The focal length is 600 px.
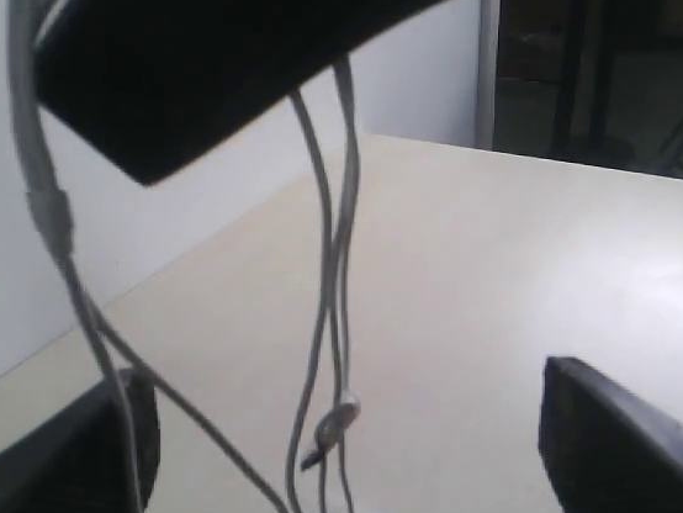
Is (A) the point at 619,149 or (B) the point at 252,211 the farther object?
(A) the point at 619,149

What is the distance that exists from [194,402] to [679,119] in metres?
2.65

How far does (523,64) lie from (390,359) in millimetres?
2897

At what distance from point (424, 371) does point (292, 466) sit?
153 millimetres

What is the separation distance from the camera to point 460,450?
493mm

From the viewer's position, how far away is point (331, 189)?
0.91m

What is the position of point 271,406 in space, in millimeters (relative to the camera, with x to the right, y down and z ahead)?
(-63, 135, 552)

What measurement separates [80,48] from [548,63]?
328.2 cm

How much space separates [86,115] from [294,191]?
2.703 feet

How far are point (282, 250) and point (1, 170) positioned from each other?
1.067 feet

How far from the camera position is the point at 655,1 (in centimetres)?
277.8

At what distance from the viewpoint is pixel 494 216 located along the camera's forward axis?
799 mm

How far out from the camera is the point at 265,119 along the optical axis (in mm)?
851

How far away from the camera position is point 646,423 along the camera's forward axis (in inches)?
3.53

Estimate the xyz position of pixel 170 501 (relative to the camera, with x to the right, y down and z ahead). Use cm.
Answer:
(-13.2, 19.0, 47.8)

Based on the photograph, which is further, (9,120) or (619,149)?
(619,149)

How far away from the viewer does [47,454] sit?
0.278 feet

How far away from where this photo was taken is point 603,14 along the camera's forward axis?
2244 millimetres

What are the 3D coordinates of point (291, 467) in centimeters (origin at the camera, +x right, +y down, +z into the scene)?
(-4.0, 17.0, 49.3)

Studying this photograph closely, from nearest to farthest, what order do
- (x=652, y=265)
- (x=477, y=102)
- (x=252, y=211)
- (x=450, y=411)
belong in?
1. (x=450, y=411)
2. (x=652, y=265)
3. (x=252, y=211)
4. (x=477, y=102)

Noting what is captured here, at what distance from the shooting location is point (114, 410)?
0.10m

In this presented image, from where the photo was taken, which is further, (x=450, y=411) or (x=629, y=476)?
(x=450, y=411)

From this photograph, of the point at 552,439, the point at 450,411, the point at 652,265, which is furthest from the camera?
the point at 652,265
